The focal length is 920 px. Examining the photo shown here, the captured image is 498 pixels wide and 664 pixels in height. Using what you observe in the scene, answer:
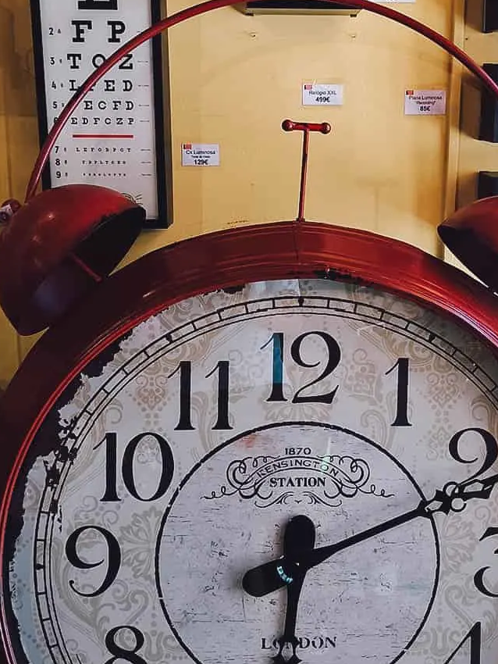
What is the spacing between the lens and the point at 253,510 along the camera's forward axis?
53.8 inches

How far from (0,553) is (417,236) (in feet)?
3.39

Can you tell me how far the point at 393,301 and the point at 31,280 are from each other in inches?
20.3

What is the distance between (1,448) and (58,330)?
192 millimetres

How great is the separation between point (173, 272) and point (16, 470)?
0.36 meters

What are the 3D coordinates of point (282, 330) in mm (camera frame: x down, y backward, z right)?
(-2, -1318, 49)

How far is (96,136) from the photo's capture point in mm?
1795

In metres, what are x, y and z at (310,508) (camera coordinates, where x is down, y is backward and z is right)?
(0.26, -1.36, 0.09)

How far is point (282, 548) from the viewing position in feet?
4.49

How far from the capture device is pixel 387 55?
182 centimetres

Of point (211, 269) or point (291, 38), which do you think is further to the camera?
point (291, 38)

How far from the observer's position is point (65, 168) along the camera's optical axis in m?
1.80

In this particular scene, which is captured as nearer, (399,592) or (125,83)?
(399,592)

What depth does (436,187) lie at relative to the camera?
1865mm

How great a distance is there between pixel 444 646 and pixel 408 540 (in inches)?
7.2

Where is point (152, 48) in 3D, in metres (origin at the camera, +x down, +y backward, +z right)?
(-0.54, -1.75, -0.18)

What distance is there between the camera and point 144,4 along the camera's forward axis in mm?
1740

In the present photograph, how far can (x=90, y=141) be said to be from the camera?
180 cm

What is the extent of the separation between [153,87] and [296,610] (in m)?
1.00

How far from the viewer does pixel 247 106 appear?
1.83m

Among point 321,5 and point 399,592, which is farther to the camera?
point 321,5
